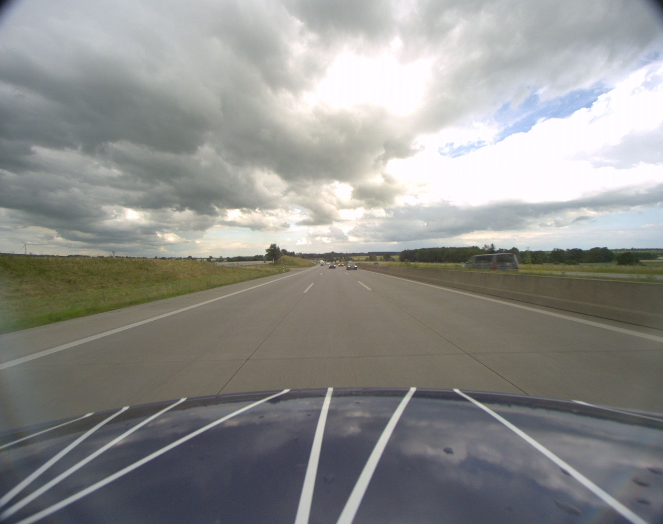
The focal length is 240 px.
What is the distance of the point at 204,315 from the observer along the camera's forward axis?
8.31 m

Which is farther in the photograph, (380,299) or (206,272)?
(206,272)

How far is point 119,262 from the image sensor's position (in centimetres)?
3854

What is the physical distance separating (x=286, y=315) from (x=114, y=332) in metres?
4.48

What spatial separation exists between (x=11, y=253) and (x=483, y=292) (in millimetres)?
43753

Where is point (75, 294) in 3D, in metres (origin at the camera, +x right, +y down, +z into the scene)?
(-25.49, 3.23, 24.27)

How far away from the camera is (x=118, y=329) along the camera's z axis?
676 centimetres

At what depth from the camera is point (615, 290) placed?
5660 mm

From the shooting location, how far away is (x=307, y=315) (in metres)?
7.73

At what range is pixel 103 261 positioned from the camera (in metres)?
36.0

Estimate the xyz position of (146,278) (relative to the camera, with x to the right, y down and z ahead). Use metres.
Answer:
(-28.22, 2.45, 37.33)

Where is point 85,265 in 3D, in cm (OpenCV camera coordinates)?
(-3234, 54, 3213)

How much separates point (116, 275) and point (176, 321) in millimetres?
36299

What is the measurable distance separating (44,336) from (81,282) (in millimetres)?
30279

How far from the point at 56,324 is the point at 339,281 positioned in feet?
52.0

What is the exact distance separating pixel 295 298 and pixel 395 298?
466cm

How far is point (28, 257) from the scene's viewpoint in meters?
27.8

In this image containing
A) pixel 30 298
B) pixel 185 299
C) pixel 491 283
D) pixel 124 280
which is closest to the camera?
pixel 491 283

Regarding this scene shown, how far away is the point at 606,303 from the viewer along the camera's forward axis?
5.81m

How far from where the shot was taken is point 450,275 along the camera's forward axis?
1359 centimetres

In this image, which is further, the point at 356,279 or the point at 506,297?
the point at 356,279

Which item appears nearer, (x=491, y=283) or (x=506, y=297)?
(x=506, y=297)

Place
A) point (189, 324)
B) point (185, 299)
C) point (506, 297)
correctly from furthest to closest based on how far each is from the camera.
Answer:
point (185, 299) → point (506, 297) → point (189, 324)
